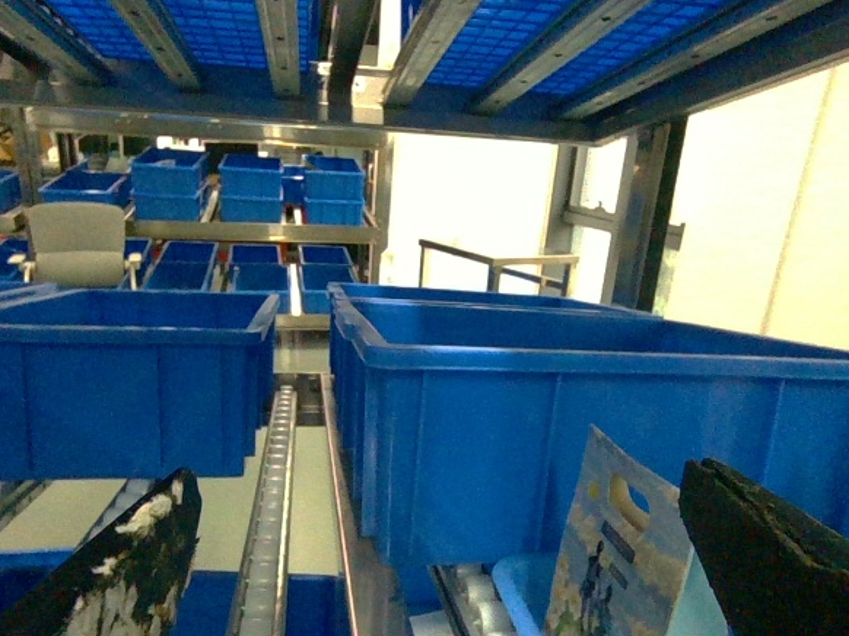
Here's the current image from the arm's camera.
How far left or right should I steer the arm to line up with the flower gift bag at pixel (633, 620)?
Options: left by 109 mm | right by 109 mm
right by 109 mm
how far forward must the claw go to be level with the flower gift bag at pixel (633, 620)
Options: 884 mm | 215 mm | 106 mm | 436 mm
106 mm
As seen by the hand camera, should the hand move up or down to line up on the flower gift bag at pixel (633, 620)?
Options: down | up
down
